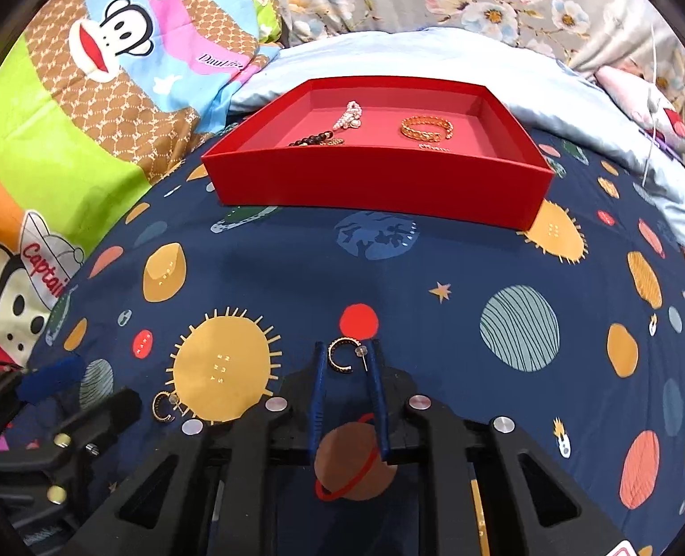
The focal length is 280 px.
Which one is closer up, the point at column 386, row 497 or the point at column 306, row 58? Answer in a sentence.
The point at column 386, row 497 is nearer.
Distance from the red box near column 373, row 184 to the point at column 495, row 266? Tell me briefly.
~8.9cm
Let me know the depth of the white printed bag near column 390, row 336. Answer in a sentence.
I can't spot any white printed bag.
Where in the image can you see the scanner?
I can't spot any scanner.
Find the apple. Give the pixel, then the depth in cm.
I can't tell, because I don't see any apple.
